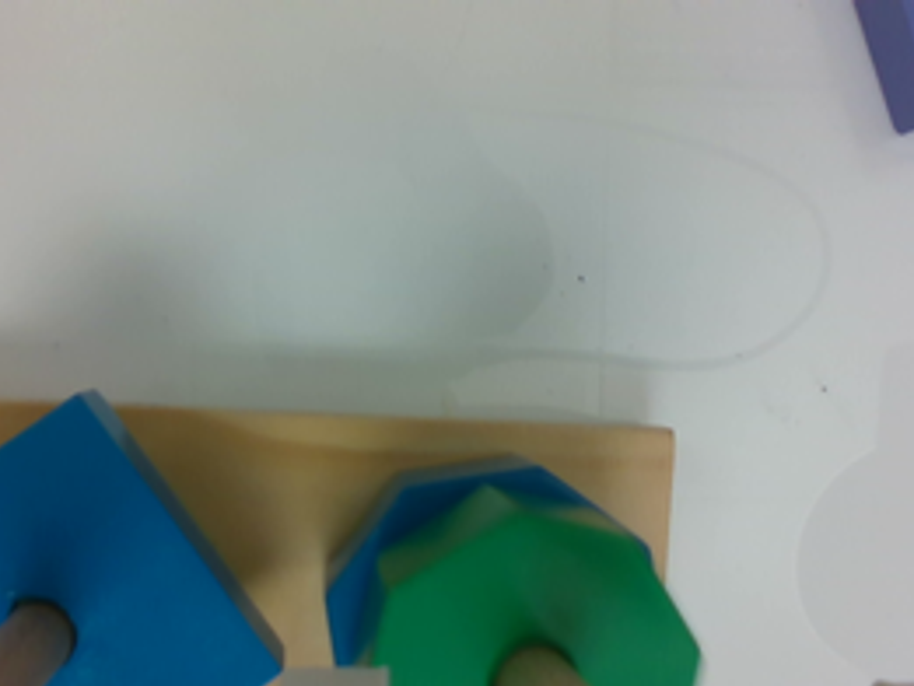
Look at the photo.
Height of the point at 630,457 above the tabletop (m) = 0.018
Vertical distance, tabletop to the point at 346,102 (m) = 0.000
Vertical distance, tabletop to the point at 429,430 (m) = 0.018
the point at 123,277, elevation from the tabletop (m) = 0.000
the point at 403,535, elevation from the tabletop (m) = 0.053
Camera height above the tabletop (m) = 0.270
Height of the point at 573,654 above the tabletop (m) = 0.088
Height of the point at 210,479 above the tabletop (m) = 0.018
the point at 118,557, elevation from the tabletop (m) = 0.057
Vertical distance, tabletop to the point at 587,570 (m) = 0.085
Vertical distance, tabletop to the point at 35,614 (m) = 0.065
